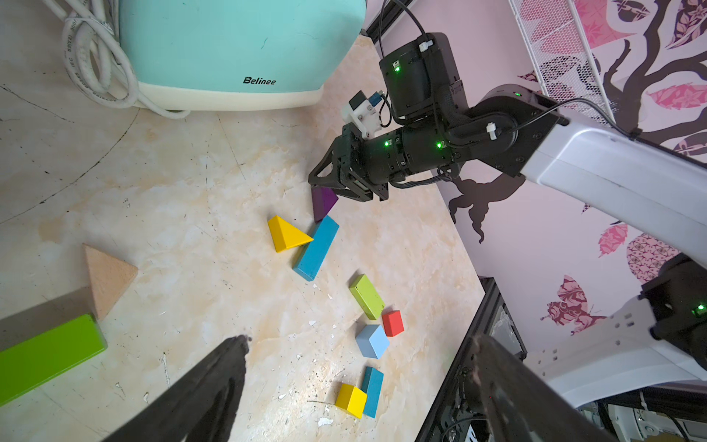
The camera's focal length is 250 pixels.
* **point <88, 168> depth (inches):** 8.8
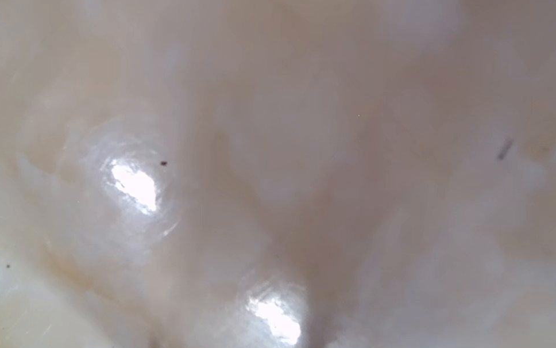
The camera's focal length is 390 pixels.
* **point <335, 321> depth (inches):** 3.4
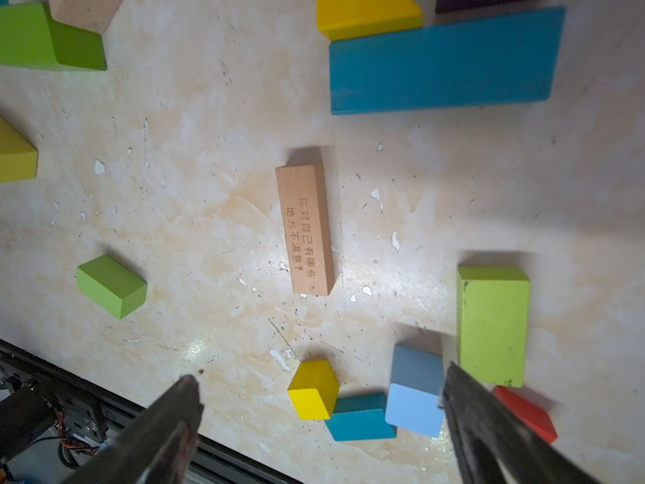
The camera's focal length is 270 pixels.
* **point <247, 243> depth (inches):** 7.7
